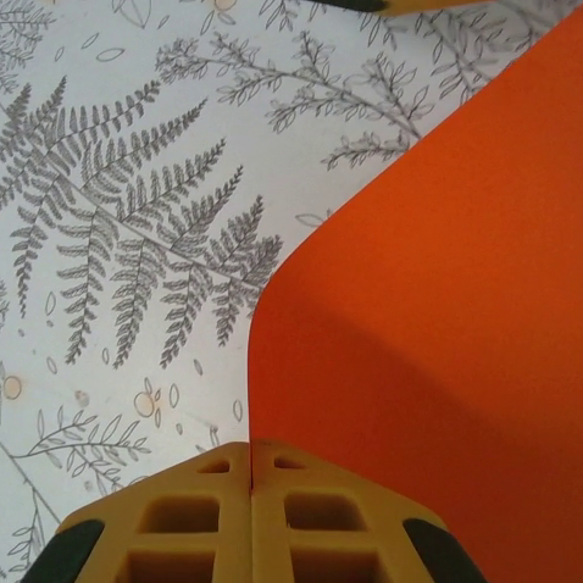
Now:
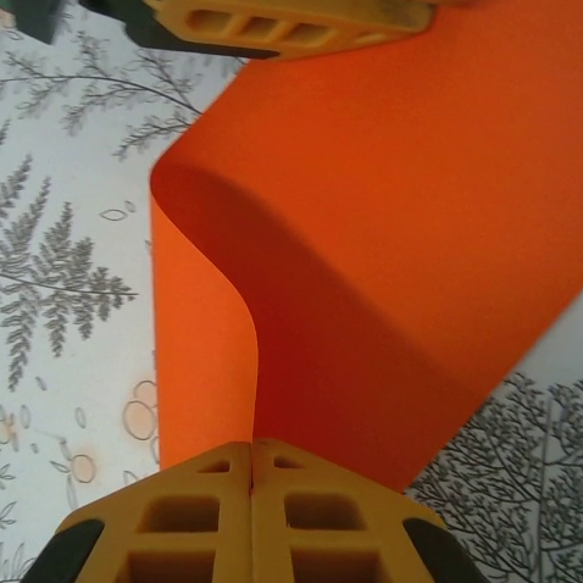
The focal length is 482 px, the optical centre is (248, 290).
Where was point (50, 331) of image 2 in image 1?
[218, 318]
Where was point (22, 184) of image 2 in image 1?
[211, 167]
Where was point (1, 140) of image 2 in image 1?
[194, 118]
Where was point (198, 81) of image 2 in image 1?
[430, 110]
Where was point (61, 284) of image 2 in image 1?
[239, 275]
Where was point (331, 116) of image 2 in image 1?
[579, 181]
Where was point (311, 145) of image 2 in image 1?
[551, 204]
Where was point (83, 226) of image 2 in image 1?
[274, 223]
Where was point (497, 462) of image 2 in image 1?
out of view
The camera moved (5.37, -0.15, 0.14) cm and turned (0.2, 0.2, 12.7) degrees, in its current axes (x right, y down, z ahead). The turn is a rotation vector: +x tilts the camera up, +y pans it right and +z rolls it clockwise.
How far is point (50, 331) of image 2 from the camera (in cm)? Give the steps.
Match in image 1: (218, 318)
Lens distortion: small
Corrected for the turn = (218, 318) rotated by (-0.2, -0.2, -12.7) degrees = (223, 326)
Parallax in x = 223 - 50 = 173 px
Pixels from centre = 223 - 248 = -25 px
Depth = (focal length · move right - pixels from centre · move ahead) / parallax = (482 · 5.37 - (-25) · 0.14) / 173 = (2588.34 - (-3.5)) / 173 = 2591.84 / 173 = 15.0 cm
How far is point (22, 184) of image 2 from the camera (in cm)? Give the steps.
Match in image 1: (211, 167)
Lens distortion: small
Corrected for the turn = (211, 167) rotated by (-0.2, -0.2, -12.7) degrees = (183, 180)
Parallax in x = 183 - 22 = 161 px
Pixels from centre = 183 - 248 = -65 px
Depth = (focal length · move right - pixels from centre · move ahead) / parallax = (482 · 5.37 - (-65) · 0.14) / 161 = (2588.34 - (-9.1)) / 161 = 2597.44 / 161 = 16.1 cm
